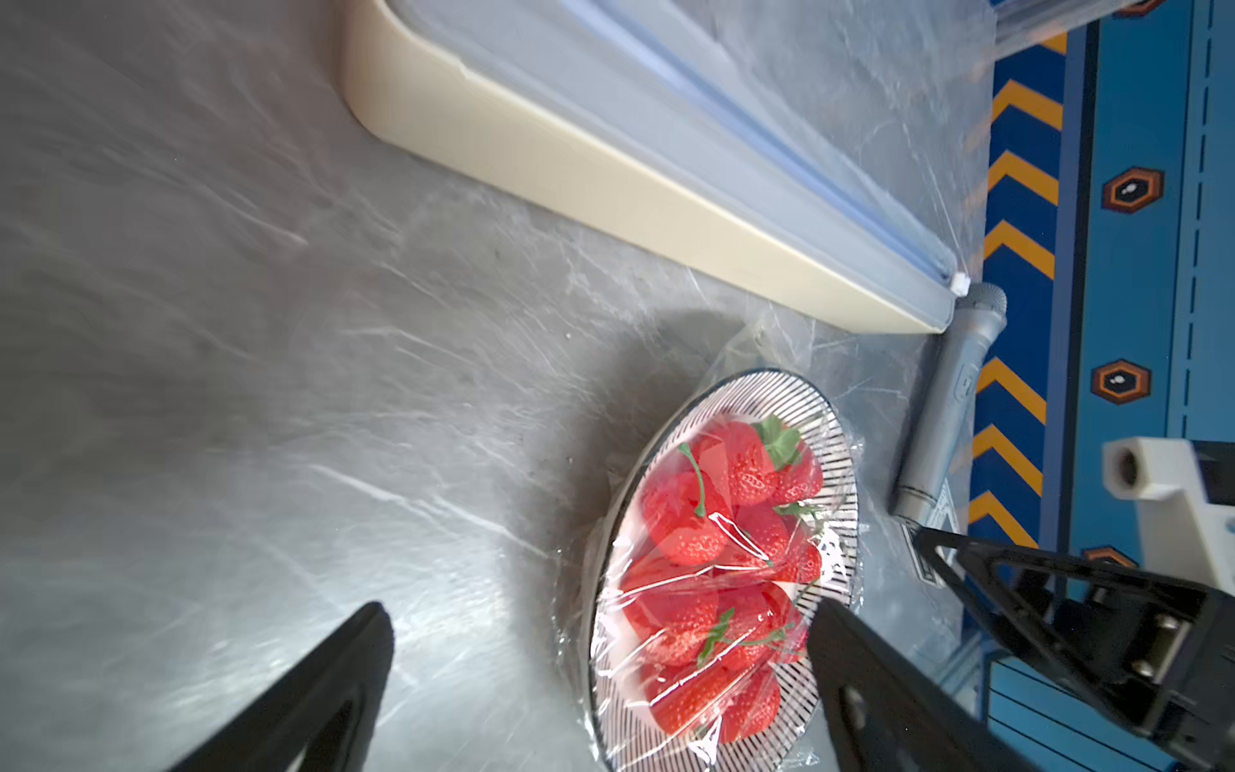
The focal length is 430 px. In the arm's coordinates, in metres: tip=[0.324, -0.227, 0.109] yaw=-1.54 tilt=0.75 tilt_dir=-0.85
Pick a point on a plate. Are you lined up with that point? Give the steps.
Plate: at (783, 394)
Where the gripper would land, going straight down: (469, 515)
Offset right in the image ≈ 0.146 m
Offset up in the image ≈ 0.041 m
Image right, in the arm's axes = (cos(yaw), sin(yaw)) = (cos(-1.54), sin(-1.54)) = (0.031, -1.000)
Image up, in the arm's axes = (-sin(yaw), cos(yaw)) = (1.000, 0.031)
Move = offset right × image right + offset up × image up = 0.146 × (0.031, -1.000) + 0.041 × (1.000, 0.031) = (0.046, -0.145) m
Target = tip + move = (0.324, -0.227) + (0.046, -0.145) = (0.370, -0.372) m
Distance to move = √(0.046² + (-0.145)²) = 0.152 m
Lined up (within 0.02 m)? 0.152 ≥ 0.02, so no
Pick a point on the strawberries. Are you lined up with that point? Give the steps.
Strawberries: at (741, 461)
Where the gripper would land, going straight down: (469, 515)
Offset right in the image ≈ 0.113 m
Offset up in the image ≈ 0.013 m
Image right, in the arm's axes = (cos(yaw), sin(yaw)) = (cos(-1.54), sin(-1.54)) = (0.031, -1.000)
Image up, in the arm's axes = (-sin(yaw), cos(yaw)) = (1.000, 0.031)
Move = offset right × image right + offset up × image up = 0.113 × (0.031, -1.000) + 0.013 × (1.000, 0.031) = (0.017, -0.113) m
Target = tip + move = (0.324, -0.227) + (0.017, -0.113) = (0.341, -0.340) m
Distance to move = √(0.017² + (-0.113)²) = 0.114 m
Lined up (within 0.02 m)? 0.114 ≥ 0.02, so no
